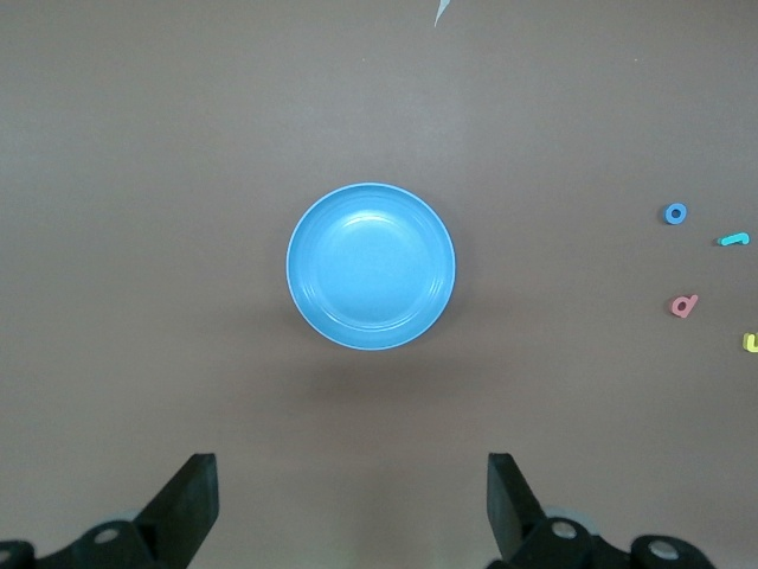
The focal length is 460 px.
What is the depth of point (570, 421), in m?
0.596
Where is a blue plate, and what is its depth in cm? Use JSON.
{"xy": [370, 254], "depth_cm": 54.9}
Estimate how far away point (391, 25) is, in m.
0.511
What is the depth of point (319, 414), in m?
0.594
